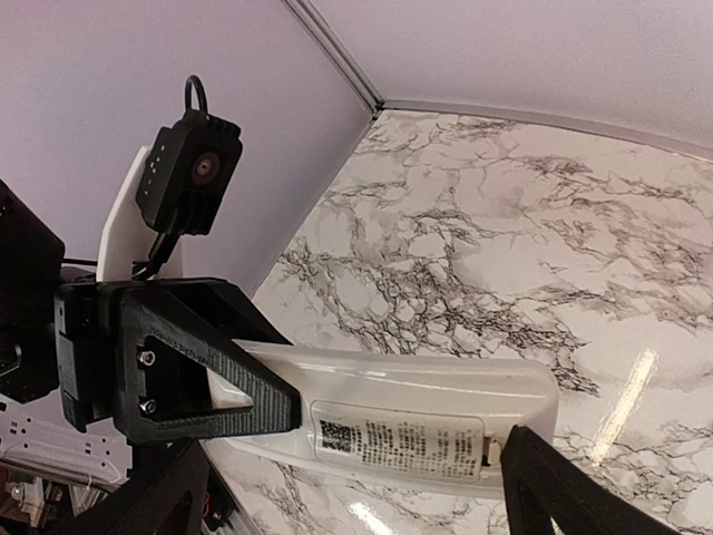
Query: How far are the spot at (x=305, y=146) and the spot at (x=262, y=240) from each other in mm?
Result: 202 mm
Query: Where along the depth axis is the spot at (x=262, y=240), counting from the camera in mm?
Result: 727 mm
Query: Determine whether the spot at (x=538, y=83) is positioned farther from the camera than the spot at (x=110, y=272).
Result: yes
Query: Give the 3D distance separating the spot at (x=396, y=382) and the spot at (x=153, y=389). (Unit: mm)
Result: 97 mm
